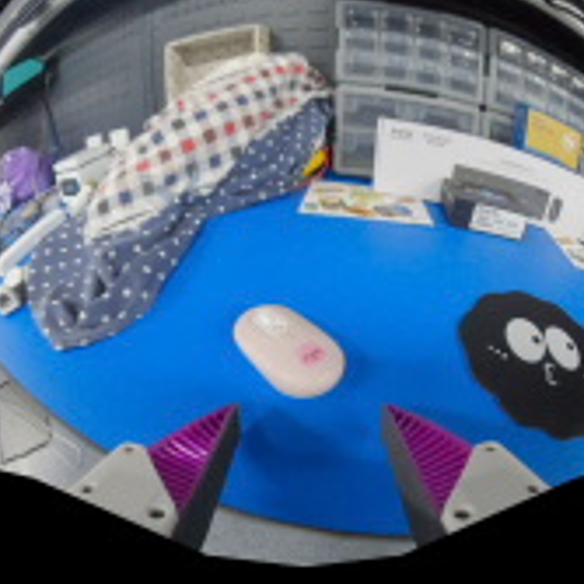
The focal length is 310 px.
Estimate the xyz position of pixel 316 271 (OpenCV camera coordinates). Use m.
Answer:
(0.028, -0.024, 0.347)

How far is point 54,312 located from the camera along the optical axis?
25.6 cm

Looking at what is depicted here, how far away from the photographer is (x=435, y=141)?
0.44 meters

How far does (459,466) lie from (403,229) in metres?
0.39

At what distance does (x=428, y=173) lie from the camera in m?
0.48

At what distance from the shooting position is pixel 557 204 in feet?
1.35

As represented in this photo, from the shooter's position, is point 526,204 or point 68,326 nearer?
point 68,326

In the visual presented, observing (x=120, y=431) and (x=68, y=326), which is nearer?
(x=120, y=431)

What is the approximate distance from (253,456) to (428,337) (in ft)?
0.61

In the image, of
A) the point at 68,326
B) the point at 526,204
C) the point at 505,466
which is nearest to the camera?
the point at 505,466

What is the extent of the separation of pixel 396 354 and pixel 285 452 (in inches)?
4.99

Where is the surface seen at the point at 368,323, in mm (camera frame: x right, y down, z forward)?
(72, 30, 280)

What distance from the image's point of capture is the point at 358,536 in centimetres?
13.7

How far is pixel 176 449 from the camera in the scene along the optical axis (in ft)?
0.34

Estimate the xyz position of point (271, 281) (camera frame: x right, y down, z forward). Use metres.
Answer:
(-0.023, -0.011, 0.332)

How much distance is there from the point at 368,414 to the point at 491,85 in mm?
600

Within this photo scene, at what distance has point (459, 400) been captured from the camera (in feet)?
0.68

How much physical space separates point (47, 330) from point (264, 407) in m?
0.25

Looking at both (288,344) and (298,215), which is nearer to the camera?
(288,344)

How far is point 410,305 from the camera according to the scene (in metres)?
0.30

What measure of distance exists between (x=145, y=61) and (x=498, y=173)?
0.98 meters

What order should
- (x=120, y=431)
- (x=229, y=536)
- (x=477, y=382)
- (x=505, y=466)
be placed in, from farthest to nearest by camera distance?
(x=229, y=536)
(x=477, y=382)
(x=120, y=431)
(x=505, y=466)

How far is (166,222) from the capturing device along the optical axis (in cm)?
37.9
